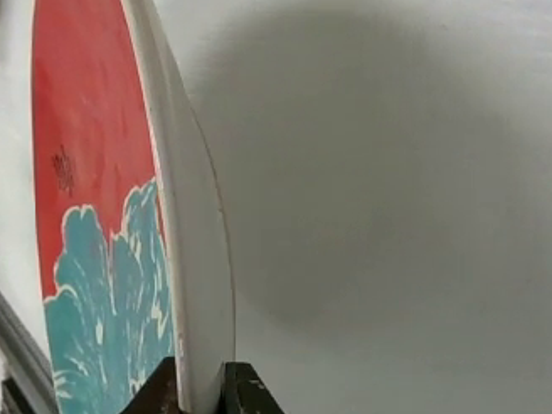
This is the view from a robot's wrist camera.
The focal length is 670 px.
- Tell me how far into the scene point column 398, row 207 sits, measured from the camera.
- It's roughly 7.6 in from the lens.
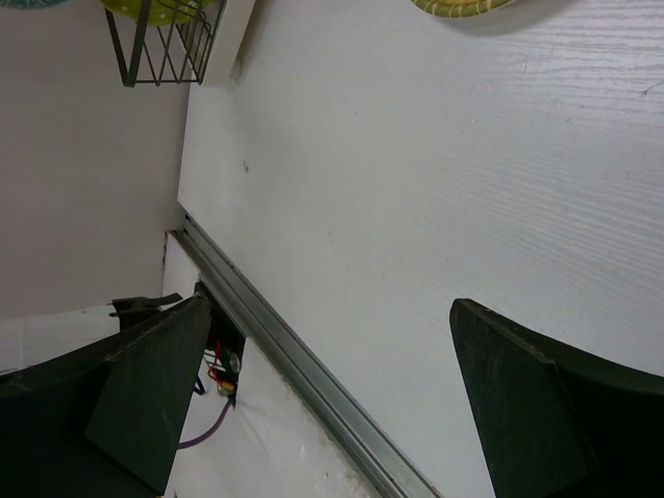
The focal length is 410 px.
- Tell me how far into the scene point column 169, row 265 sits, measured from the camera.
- It's roughly 33.0 in from the lens.
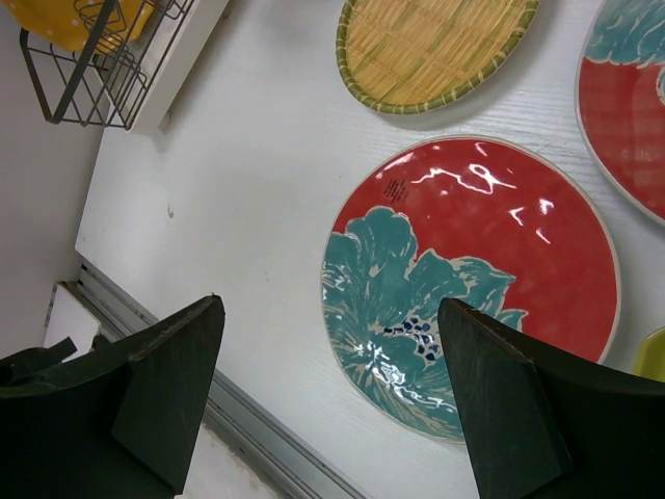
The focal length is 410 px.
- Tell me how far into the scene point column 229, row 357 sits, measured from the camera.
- It's roughly 17.7 in from the lens.
